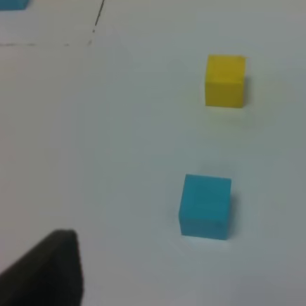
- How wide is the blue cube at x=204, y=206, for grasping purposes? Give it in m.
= 0.040
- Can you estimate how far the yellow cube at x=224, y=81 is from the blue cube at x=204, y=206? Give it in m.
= 0.145
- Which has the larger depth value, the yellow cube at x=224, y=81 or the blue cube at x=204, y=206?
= yellow cube
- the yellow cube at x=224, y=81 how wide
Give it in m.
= 0.039
